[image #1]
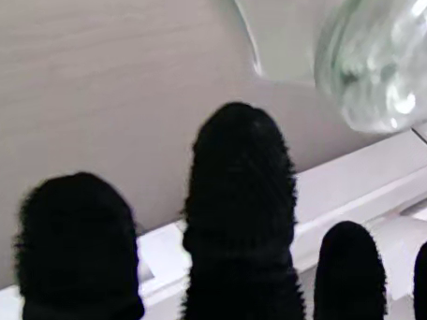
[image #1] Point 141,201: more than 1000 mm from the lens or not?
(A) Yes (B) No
(B) No
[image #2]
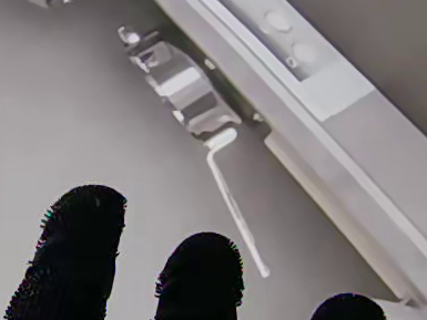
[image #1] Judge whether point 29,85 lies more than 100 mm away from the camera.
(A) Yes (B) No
(A) Yes
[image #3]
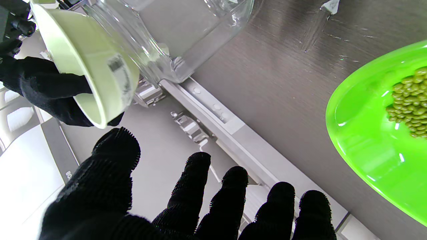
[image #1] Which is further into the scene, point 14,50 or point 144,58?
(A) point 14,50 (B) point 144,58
(B) point 144,58
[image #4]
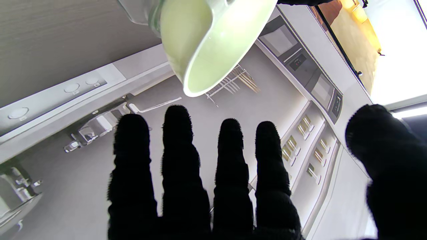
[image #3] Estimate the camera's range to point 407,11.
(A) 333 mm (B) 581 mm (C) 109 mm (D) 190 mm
(C) 109 mm
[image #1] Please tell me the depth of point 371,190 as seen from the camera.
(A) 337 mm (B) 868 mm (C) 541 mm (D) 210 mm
(C) 541 mm
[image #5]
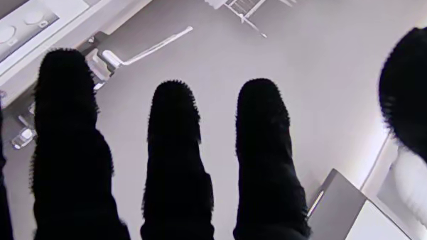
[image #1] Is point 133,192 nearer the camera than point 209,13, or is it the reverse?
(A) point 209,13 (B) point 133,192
(A) point 209,13
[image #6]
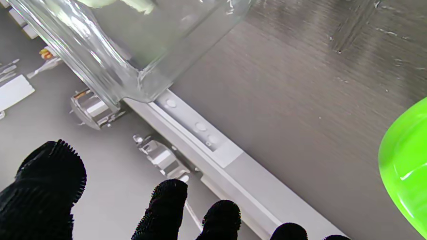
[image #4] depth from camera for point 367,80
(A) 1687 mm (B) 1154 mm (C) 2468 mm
(C) 2468 mm
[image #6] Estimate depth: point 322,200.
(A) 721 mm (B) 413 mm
(B) 413 mm
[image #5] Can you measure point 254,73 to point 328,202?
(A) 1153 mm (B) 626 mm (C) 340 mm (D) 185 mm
(D) 185 mm
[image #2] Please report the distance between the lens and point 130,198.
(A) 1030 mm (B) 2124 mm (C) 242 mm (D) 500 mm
(D) 500 mm
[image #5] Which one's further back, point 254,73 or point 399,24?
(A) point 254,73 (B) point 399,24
(B) point 399,24
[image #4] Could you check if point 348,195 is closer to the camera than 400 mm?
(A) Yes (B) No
(B) No
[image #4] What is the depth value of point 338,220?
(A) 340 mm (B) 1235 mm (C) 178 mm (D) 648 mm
(D) 648 mm
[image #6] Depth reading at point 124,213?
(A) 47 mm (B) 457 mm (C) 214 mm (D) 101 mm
(B) 457 mm
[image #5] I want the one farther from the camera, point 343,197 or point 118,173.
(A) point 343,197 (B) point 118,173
(A) point 343,197
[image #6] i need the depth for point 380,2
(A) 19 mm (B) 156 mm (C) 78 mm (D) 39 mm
(B) 156 mm
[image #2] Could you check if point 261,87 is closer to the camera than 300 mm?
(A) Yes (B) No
(B) No
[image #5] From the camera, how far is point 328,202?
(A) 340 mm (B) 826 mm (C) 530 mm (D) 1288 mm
(C) 530 mm
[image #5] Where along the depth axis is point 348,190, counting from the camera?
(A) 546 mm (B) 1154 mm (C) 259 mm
(A) 546 mm
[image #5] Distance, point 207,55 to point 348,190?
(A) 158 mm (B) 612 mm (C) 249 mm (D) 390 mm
(C) 249 mm
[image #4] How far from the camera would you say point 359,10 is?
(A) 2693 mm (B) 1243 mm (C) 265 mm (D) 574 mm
(A) 2693 mm
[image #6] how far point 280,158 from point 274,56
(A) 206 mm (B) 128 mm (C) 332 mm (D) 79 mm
(A) 206 mm
